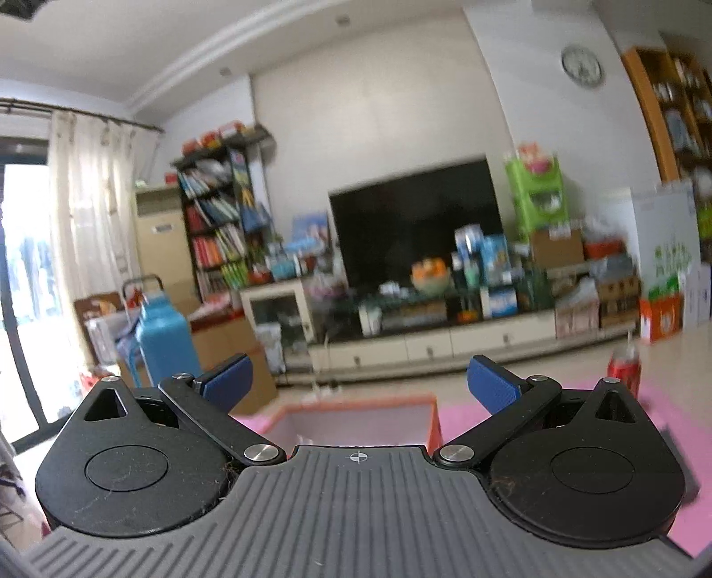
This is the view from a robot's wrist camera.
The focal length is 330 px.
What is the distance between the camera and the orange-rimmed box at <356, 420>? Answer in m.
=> Along the camera's viewing axis, the orange-rimmed box at <356, 420> is 0.55m out.
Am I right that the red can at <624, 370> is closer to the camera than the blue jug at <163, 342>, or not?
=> yes
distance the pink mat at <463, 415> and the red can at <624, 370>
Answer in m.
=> Straight-line distance, the pink mat at <463, 415> to the red can at <624, 370>: 0.33m.
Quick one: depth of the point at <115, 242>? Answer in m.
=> The range from the camera to the point at <115, 242> is 2.05m.
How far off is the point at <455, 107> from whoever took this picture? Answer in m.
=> From where the picture was taken, the point at <455, 107> is about 2.12m away.
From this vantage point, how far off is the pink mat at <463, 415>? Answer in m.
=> By my estimate, the pink mat at <463, 415> is 0.61m from the camera.
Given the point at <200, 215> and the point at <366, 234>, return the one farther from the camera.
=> Comparing the point at <366, 234> and the point at <200, 215>, the more distant object is the point at <200, 215>.
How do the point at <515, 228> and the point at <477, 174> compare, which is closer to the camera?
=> Of the point at <515, 228> and the point at <477, 174>, the lower depth value goes to the point at <477, 174>.
